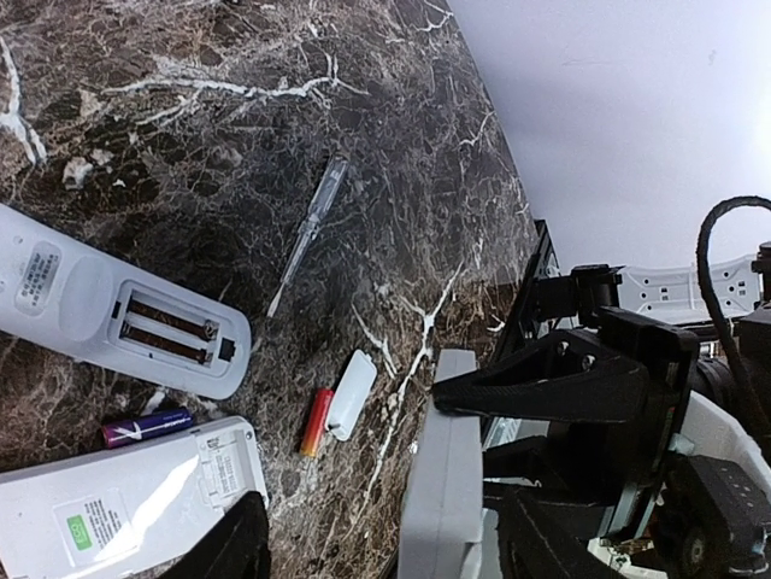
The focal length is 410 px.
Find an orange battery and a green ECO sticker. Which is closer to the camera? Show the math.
Orange battery: at (317, 425), depth ≈ 23.4 cm
Green ECO sticker: at (76, 524), depth ≈ 11.4 cm
Depths: 11.4 < 23.4
Answer: green ECO sticker
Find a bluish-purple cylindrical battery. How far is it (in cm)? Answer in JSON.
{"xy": [148, 427], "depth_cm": 15.5}
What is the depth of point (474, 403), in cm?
14.1
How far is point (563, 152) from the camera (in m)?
0.661
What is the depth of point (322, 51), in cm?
29.0
